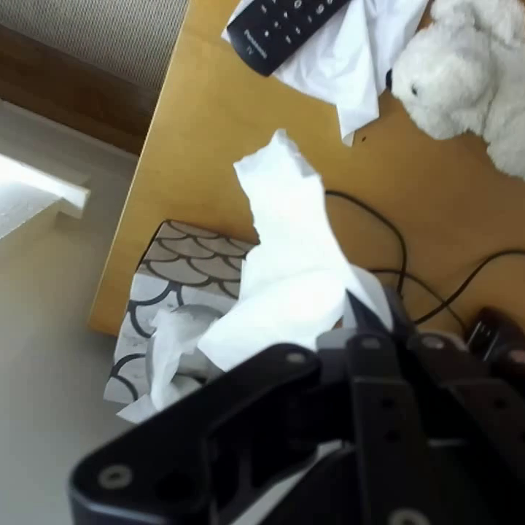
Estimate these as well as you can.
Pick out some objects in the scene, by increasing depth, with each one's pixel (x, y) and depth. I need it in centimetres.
1. tissue box: [182, 264], 41.2 cm
2. black remote control: [266, 33], 41.8 cm

